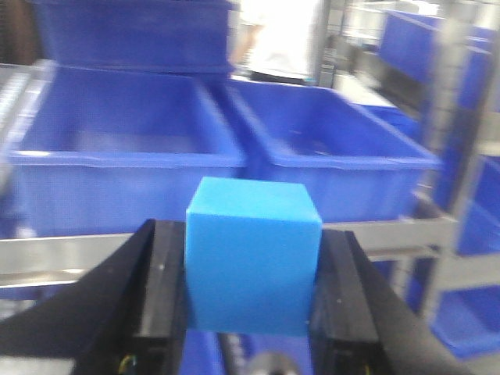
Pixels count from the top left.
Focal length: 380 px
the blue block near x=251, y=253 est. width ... 1.4 inches.
